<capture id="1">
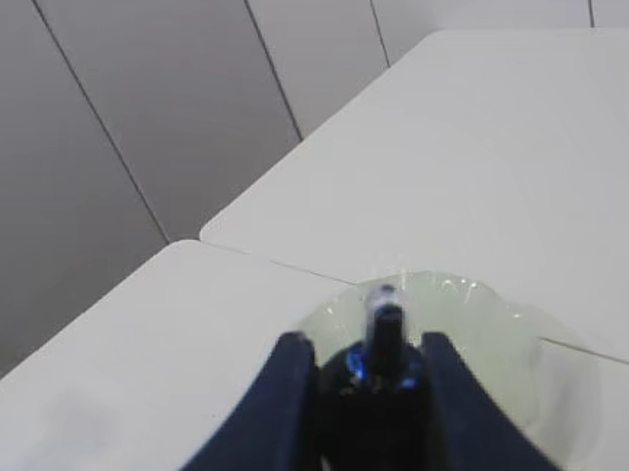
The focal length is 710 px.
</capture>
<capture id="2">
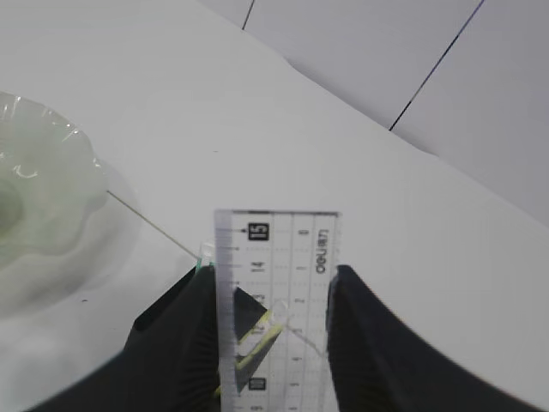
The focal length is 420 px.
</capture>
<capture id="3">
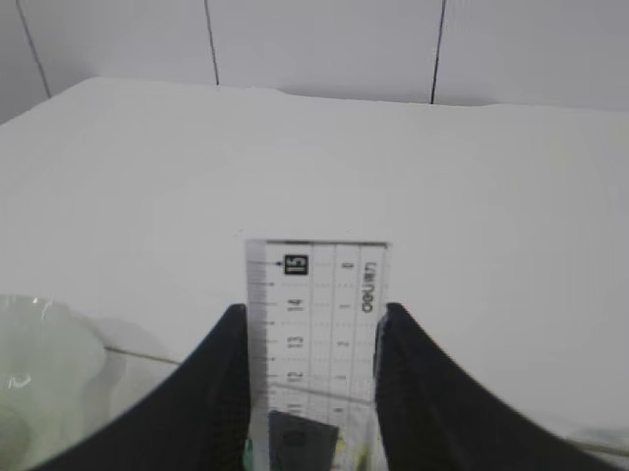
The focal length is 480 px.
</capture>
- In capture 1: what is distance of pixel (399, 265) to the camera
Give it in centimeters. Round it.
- approximately 74 centimeters
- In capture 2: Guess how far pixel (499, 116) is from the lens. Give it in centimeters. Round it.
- approximately 82 centimeters
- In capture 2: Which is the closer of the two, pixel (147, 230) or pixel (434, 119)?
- pixel (147, 230)
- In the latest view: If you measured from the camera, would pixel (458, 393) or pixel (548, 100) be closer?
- pixel (458, 393)
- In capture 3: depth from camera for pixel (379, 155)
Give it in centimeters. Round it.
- approximately 68 centimeters
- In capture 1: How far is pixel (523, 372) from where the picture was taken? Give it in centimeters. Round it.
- approximately 57 centimeters
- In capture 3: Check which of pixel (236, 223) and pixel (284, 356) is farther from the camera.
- pixel (236, 223)
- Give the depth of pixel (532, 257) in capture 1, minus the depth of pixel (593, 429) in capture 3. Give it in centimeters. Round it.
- 34 centimeters
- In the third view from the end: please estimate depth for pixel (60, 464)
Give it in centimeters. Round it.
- approximately 67 centimeters
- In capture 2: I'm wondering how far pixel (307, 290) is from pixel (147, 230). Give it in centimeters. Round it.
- approximately 37 centimeters
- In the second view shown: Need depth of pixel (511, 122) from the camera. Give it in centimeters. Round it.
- approximately 81 centimeters
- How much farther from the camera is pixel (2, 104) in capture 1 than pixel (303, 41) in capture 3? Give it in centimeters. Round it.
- 33 centimeters
